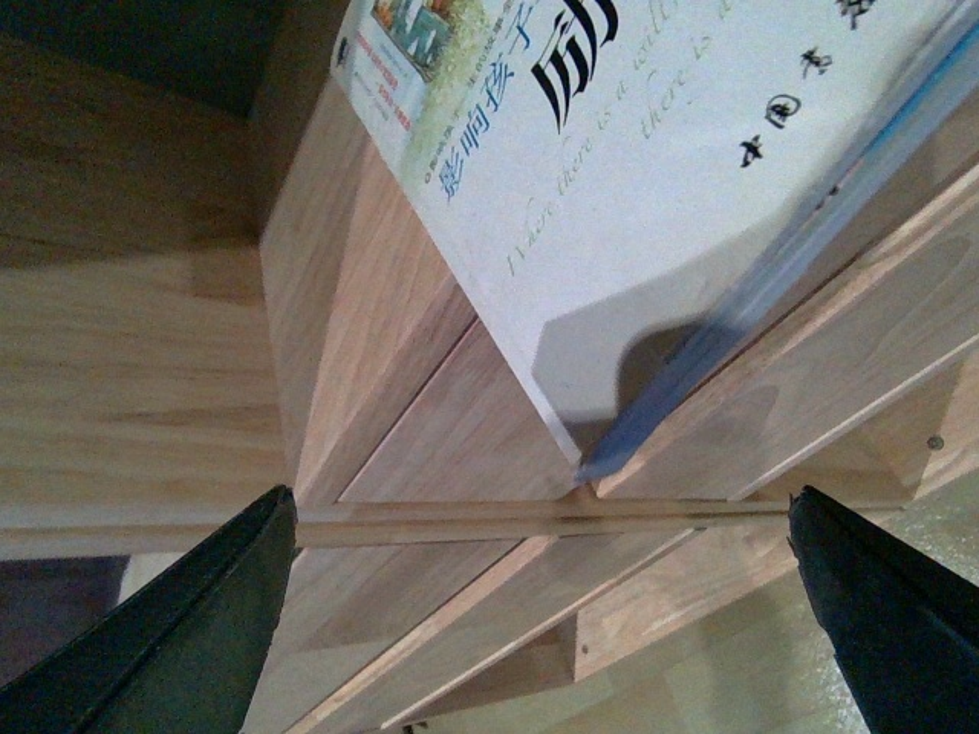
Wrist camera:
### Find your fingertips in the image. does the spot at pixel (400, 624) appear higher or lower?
lower

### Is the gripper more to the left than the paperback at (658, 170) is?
yes

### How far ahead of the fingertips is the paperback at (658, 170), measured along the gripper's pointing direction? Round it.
approximately 3cm

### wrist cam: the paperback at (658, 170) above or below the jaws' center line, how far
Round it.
up 5cm

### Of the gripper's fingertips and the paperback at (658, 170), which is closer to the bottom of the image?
the gripper's fingertips

